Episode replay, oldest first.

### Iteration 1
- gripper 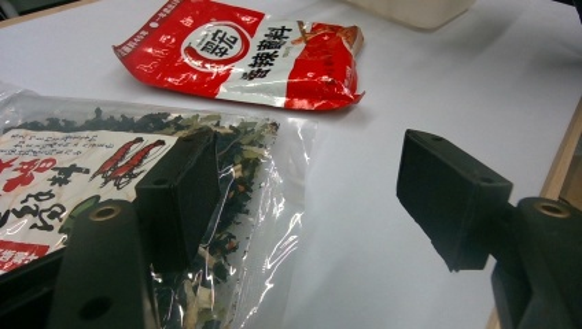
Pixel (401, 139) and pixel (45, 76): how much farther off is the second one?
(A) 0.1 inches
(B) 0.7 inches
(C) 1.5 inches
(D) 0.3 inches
C

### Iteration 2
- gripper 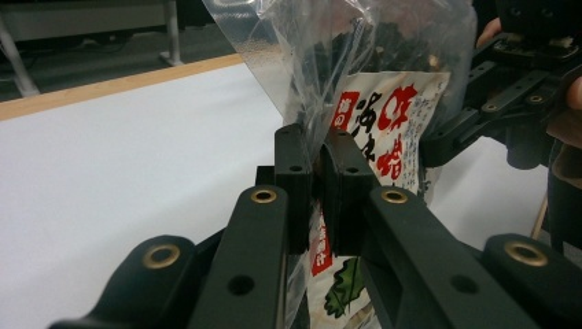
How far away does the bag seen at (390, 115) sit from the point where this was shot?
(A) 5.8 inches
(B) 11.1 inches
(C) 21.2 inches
A
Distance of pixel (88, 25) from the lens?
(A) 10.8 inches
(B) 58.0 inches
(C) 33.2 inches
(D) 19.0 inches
B
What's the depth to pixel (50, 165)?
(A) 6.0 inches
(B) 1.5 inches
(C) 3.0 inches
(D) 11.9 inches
D
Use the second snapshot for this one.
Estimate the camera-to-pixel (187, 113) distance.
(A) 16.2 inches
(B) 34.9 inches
A
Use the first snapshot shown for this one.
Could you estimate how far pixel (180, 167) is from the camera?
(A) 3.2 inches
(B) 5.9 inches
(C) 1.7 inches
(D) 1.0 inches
A
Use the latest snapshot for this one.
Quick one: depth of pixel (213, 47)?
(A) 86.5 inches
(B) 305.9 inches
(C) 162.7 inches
A
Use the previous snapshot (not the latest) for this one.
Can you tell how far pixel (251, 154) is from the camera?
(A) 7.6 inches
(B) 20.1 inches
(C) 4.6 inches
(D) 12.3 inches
A
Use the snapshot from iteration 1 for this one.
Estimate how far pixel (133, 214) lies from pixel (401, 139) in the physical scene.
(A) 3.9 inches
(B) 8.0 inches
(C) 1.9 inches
B
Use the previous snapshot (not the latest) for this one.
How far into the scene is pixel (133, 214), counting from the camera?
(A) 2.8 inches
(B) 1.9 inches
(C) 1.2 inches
A
